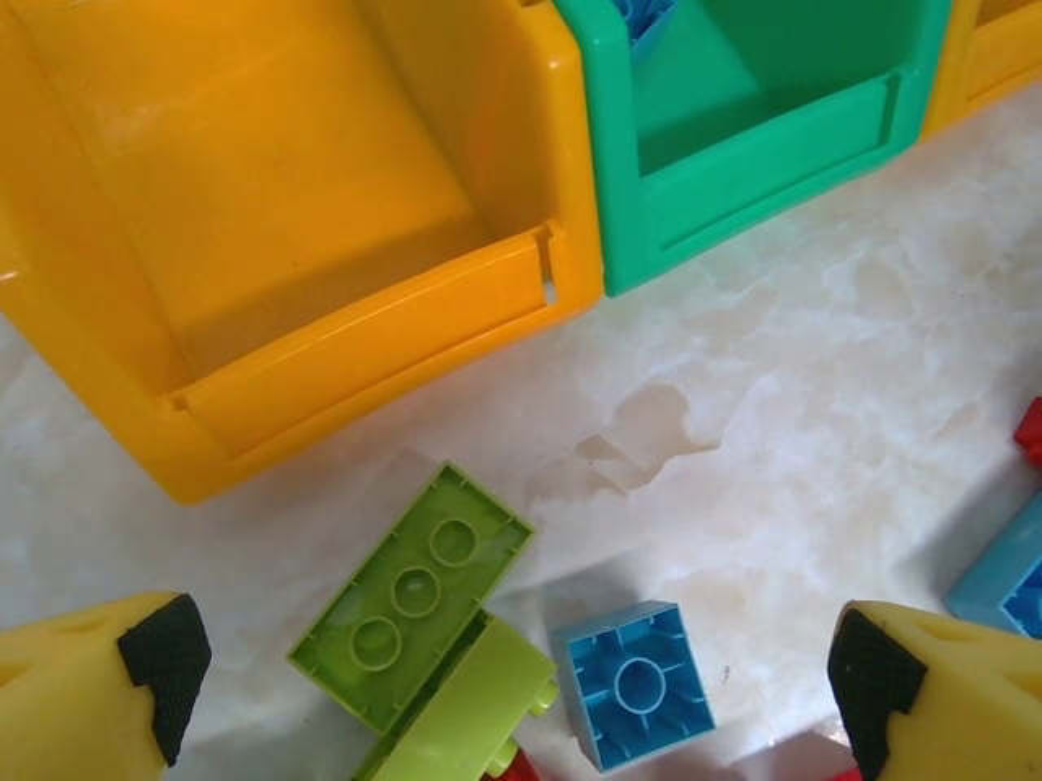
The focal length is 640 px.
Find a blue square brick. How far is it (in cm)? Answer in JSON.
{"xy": [635, 684], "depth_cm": 16.4}
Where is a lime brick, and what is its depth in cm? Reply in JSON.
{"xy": [415, 594], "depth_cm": 16.8}
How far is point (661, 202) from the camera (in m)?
0.168
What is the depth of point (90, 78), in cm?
19.8
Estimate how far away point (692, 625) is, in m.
0.187
